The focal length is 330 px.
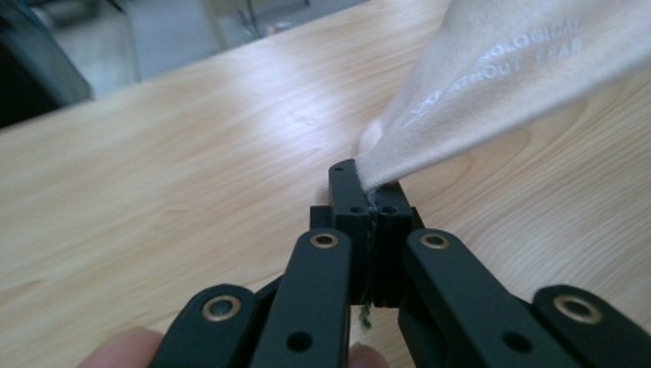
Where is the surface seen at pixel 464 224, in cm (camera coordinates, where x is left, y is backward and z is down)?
(-7.1, -17.0, 2.1)

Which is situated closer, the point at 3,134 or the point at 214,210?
the point at 214,210

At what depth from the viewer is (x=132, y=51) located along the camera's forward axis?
173.4 cm

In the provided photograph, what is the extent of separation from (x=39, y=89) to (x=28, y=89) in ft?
0.084

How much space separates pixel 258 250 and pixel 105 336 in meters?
0.081

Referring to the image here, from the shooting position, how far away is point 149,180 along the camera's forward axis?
0.741 feet

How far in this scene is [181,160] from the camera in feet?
0.771

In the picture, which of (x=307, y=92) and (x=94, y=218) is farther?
(x=307, y=92)

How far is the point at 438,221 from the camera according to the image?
0.173 meters

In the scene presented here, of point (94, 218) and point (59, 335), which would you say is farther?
point (94, 218)

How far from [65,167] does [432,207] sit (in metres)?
0.264

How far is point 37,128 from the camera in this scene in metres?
0.292

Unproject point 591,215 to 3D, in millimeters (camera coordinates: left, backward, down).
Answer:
(-131, -163, 15)

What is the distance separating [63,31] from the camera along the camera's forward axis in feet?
6.841

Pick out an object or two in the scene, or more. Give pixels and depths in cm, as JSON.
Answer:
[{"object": "cloth", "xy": [507, 69], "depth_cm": 9.7}]

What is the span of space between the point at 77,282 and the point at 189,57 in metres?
1.654

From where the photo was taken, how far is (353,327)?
139 mm

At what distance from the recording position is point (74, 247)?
0.196 meters
